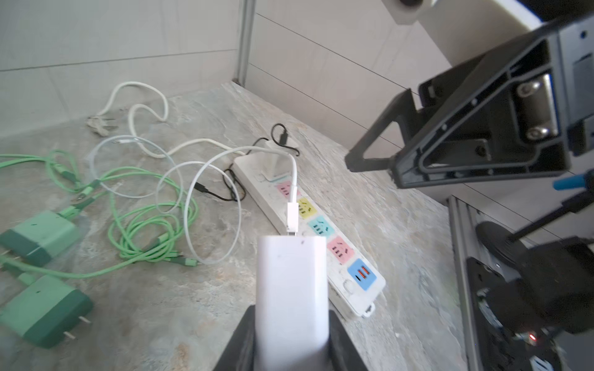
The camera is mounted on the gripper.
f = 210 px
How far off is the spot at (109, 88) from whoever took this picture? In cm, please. 41.3 centimetres.
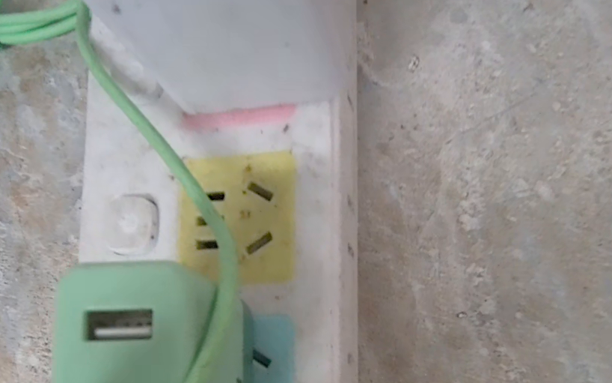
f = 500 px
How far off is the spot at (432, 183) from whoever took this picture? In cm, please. 16.3 centimetres.
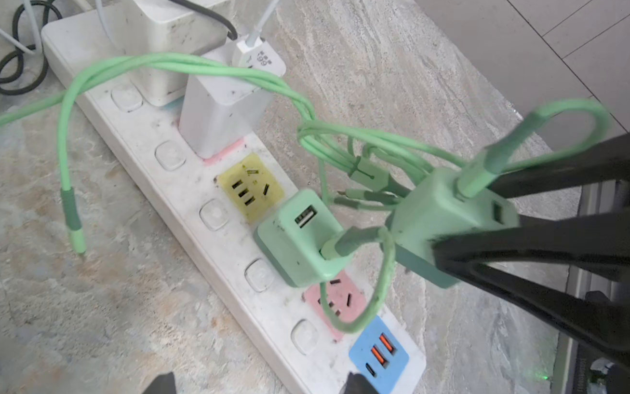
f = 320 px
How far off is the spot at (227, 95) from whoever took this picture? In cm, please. 15.4 centimetres.
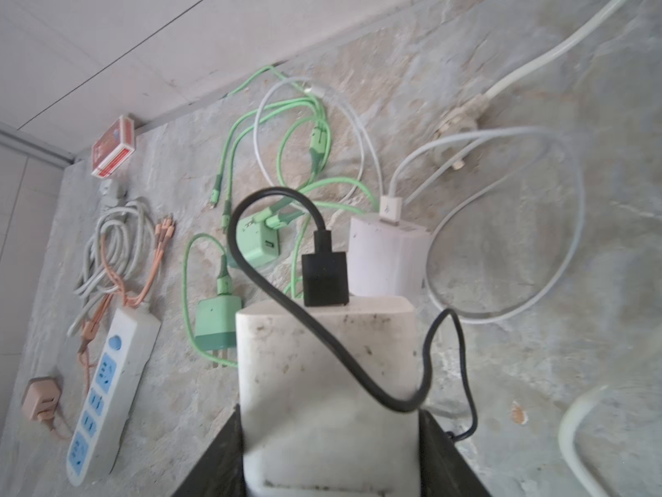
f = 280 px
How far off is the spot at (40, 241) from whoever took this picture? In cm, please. 59.3 centimetres.
